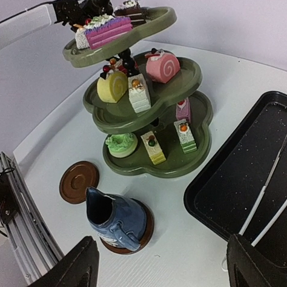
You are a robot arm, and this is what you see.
Left of the end effector or right of it, where's the pink slice @ (108,29)? Answer: left
How far back from the lens is the yellow roll @ (112,86) in m? Leave out the unit. Answer: 0.357
Does the blue-grey pot @ (117,221) appear on the left or right relative to the tool tip? Answer: left
Tell me the along-axis distance from the gripper's tips to the pink slice @ (108,29). [m] Leave out the unit. Answer: 0.243
Camera view: the green cake @ (121,142) left or right of the gripper? Answer: left
How far from the tips of my gripper is the pink roll @ (163,65) in m? Leave out the unit. Answer: 0.314
